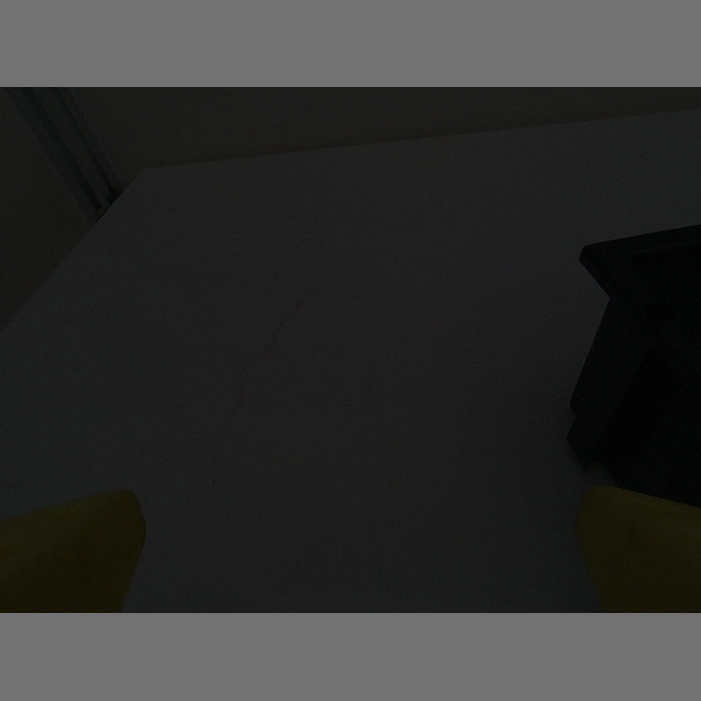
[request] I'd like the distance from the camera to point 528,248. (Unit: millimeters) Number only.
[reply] 268
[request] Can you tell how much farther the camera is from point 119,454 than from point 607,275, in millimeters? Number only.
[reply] 75
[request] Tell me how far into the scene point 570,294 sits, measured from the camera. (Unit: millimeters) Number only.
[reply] 235
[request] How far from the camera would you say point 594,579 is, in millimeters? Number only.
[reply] 88
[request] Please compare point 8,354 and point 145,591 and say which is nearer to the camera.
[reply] point 145,591
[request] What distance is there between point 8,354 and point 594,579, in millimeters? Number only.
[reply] 321
